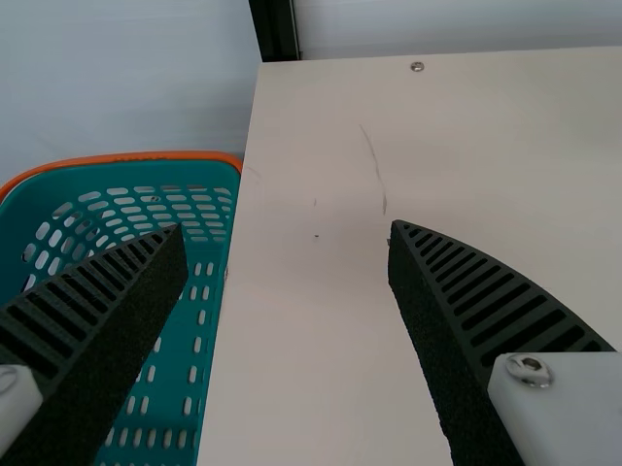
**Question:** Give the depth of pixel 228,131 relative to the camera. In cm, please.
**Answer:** The depth is 57.9 centimeters.

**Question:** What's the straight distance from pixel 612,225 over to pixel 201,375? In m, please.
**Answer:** It comes to 0.456 meters.

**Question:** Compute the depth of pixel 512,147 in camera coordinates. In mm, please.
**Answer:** The depth is 333 millimeters.

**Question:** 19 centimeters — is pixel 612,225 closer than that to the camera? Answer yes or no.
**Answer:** No

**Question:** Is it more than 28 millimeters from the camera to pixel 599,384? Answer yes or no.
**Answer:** Yes

